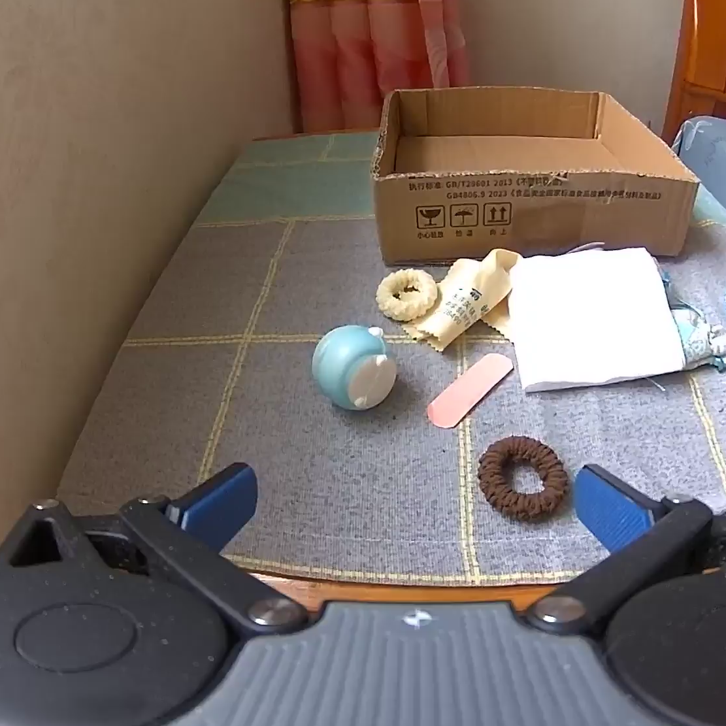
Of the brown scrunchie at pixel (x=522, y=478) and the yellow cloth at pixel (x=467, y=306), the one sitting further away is the yellow cloth.
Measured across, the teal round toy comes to 4.2 centimetres.
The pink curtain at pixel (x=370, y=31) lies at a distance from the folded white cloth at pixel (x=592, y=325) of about 73.5 centimetres.
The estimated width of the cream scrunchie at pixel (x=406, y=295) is 4.3 centimetres.
